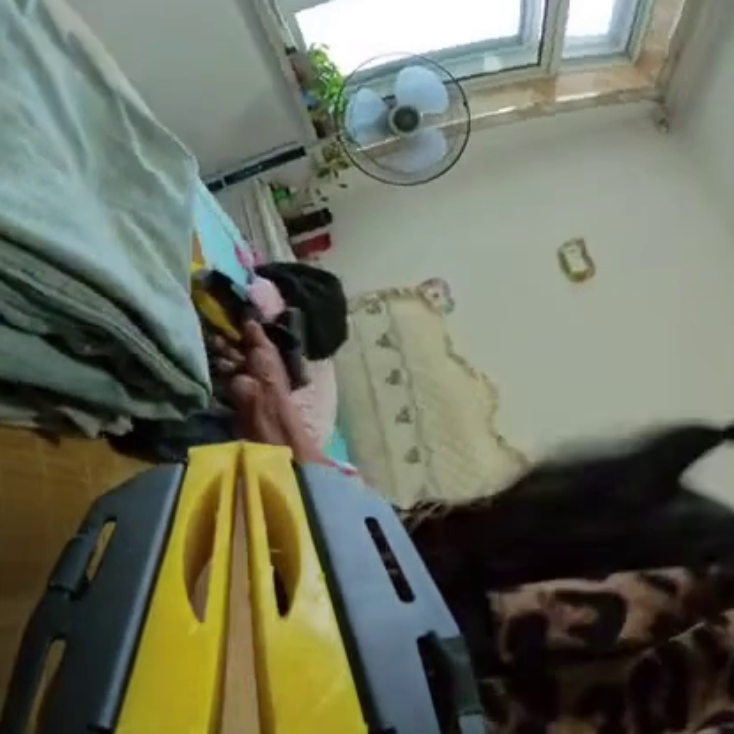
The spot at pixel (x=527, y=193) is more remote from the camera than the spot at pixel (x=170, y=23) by 3.2 feet.
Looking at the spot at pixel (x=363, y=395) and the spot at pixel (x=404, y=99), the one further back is the spot at pixel (x=363, y=395).
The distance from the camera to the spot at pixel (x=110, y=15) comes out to 4.3 feet.
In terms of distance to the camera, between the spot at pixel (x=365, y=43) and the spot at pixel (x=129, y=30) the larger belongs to the spot at pixel (x=365, y=43).
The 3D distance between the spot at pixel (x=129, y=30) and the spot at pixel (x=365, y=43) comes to 3.8 feet.
